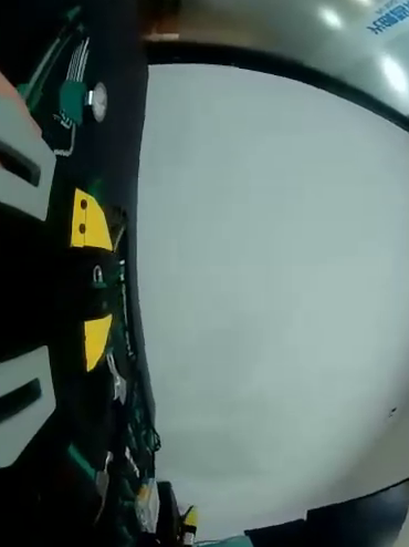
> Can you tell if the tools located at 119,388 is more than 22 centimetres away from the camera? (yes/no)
yes
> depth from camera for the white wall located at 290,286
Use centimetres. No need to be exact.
around 69 centimetres
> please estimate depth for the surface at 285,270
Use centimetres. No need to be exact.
around 68 centimetres
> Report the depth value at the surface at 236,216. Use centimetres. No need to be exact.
around 63 centimetres
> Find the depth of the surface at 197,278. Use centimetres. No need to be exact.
around 67 centimetres
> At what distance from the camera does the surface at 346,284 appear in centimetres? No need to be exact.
around 71 centimetres
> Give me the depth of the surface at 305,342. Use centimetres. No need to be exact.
around 75 centimetres
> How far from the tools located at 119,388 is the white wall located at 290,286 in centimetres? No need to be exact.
around 57 centimetres
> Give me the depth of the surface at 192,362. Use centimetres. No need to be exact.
around 74 centimetres
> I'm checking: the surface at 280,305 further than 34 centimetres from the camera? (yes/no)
yes
